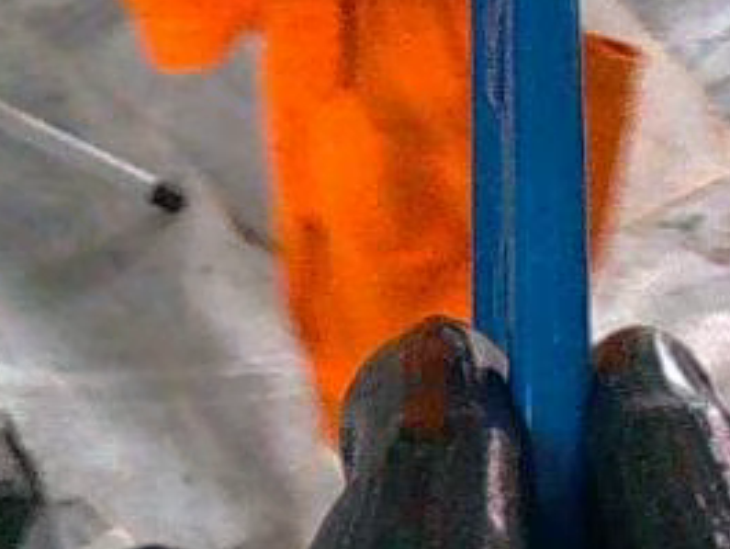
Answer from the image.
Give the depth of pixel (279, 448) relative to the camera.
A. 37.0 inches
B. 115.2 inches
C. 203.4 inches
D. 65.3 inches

A

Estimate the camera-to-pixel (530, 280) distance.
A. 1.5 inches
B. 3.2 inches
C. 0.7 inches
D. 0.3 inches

B

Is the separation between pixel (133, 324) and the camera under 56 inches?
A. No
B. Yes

B

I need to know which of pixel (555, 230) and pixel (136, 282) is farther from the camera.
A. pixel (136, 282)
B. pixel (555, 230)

A

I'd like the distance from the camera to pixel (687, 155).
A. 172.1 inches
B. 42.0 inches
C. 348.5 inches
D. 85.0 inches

B

